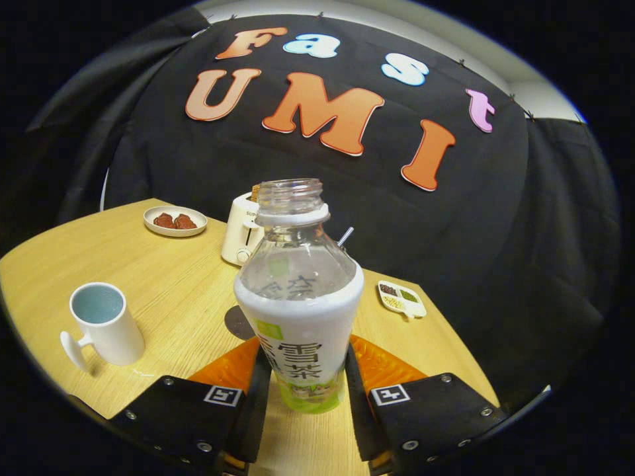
which one closer to camera, the table located at [170, 291] or the point at [487, 246]?

The table located at [170, 291].

which one closer to camera, the point at [153, 179] or the point at [375, 131]?

The point at [375, 131].

which one closer to camera, the point at [290, 214] or the point at [404, 249]?

The point at [290, 214].

which one closer to camera, the point at [490, 201] or the point at [267, 307]?

The point at [267, 307].

Can you estimate how far the table located at [170, 291] is from the point at [153, 179]? (Unit: millimeters) A rough figure will do.

Approximately 777 mm.

The point at [375, 131] is how far from the point at [290, 214]? (Unit: millimeters) A rough figure will do.

Approximately 693 mm.

